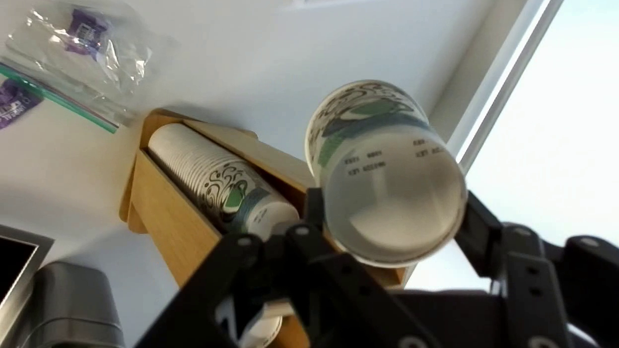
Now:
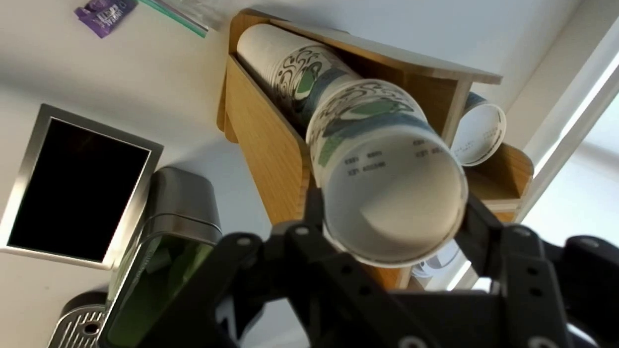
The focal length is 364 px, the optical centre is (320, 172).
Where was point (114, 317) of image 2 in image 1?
out of view
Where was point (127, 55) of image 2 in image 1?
[24, 148]
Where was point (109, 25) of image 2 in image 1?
[8, 119]
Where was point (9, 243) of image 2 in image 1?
out of view
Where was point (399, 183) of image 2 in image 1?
moved
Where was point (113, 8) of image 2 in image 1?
[15, 103]
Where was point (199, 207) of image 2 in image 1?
[97, 307]
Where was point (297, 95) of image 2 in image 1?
[225, 208]
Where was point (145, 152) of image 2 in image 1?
[30, 247]
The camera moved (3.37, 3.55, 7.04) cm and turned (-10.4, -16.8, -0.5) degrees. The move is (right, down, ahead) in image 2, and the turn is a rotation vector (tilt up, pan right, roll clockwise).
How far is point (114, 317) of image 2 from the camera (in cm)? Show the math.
In image 1: out of view, so can't triangulate
Depth by eye ≈ 53.3 cm
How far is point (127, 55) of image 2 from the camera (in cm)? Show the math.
In image 1: (24, 148)
Lens distortion: small
With the camera's turn undone = (24, 148) rotated by (10.4, 16.8, 0.5) degrees = (166, 87)
Shift in x = 166 − 127 = 39 px
Pixels from centre = 166 − 320 = -154 px
Depth = (focal length × move right − pixels from centre × move ahead) / shift = (364 × 3.37 − (-154) × 7.04) / 39 = (1226.68 − (-1084.16)) / 39 = 2310.84 / 39 = 59.3 cm
